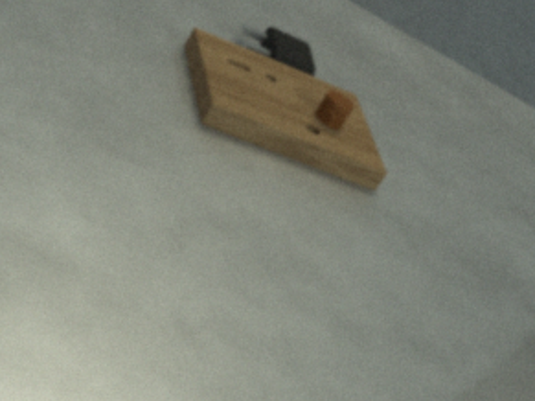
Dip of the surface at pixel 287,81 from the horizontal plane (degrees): 0
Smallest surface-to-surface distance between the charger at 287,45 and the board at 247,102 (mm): 5
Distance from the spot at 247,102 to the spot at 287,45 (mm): 97
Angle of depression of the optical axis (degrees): 27
